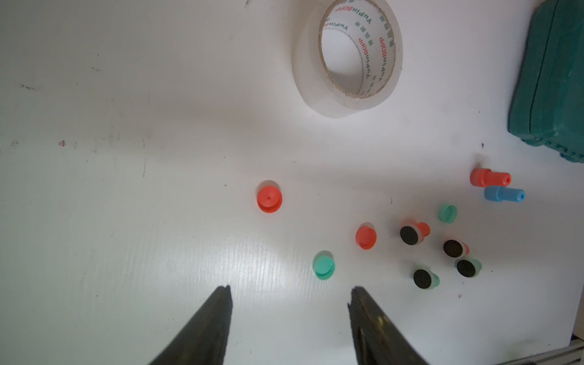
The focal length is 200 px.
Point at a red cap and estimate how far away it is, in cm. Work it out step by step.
Pixel: (269, 199)
Endpoints: (269, 185), (269, 213)
Apparent size = 213 − 185 = 28 px
Real size ≈ 2.8 cm
Distance = focal length × real size / apparent size = 200 × 2.8 / 28 = 20.0 cm
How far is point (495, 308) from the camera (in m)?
0.361
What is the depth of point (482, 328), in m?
0.356
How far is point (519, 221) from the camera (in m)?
0.354
